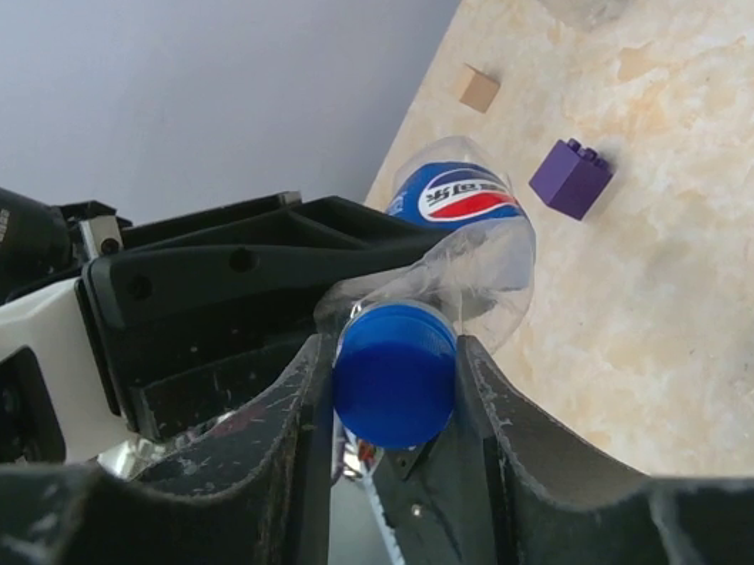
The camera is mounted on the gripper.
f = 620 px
Q: If a scanner bar swept this photo starting at its right side, which would it pass over sooner, the purple cube at 573,174 or the bottle at 396,313?
A: The purple cube
Q: For an observer opposite the camera and looking at it, does the bottle at 396,313 appear to the left of the purple cube at 573,174?
A: No
Q: If a waterline drawn on the image rose steadily from its bottom edge, which of the bottle at 396,313 or the purple cube at 573,174 would it reach first?
A: The bottle
